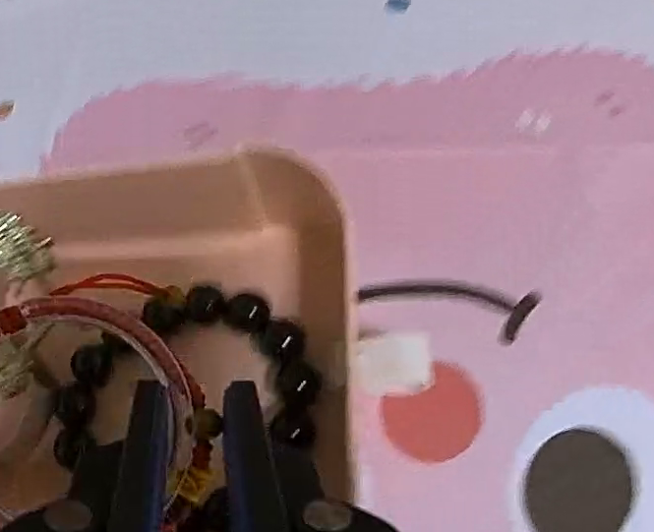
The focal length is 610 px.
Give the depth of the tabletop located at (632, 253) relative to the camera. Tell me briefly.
Approximately 8 inches.
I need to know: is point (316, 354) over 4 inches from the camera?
yes
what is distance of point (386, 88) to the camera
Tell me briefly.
10 inches, roughly.
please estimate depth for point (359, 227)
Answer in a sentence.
The depth is 9 inches.
